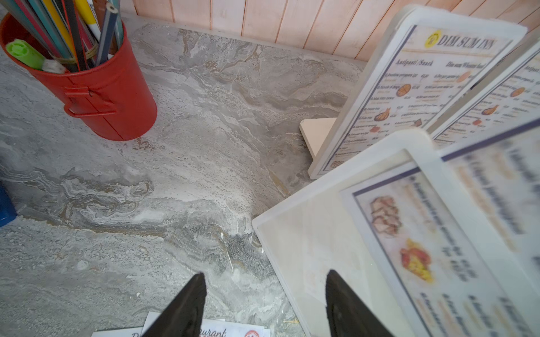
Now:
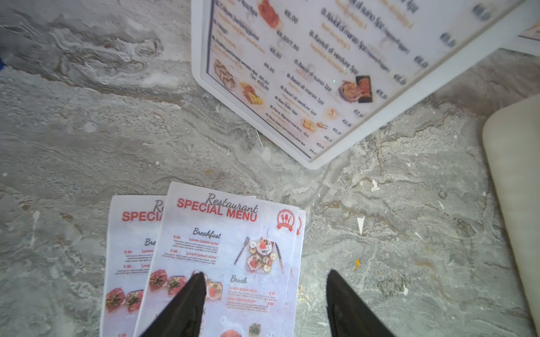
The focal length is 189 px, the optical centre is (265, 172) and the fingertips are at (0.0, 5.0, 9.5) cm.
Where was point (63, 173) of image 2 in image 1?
[50, 314]
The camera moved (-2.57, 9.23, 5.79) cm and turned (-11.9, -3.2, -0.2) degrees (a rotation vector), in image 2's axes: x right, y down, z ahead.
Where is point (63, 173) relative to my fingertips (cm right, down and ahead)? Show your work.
Same point in image 1: (50, 314)
Lens distortion: small, but non-square pixels can throw off triangulation
Depth ≈ 17.6 cm
Right of the camera = (x − centre x) × depth ÷ focal length = (63 − 265) × 17.6 ÷ 189 = -18.8 cm
Down from the camera = (y − centre y) × depth ÷ focal length = (173 − 172) × 17.6 ÷ 189 = 0.1 cm
From the fingertips = (right, down, depth) − fingertips = (-18.8, 0.1, 17.6) − (0.0, 5.0, 9.5) = (-18.8, -4.9, 8.1) cm
Between the fingers? no
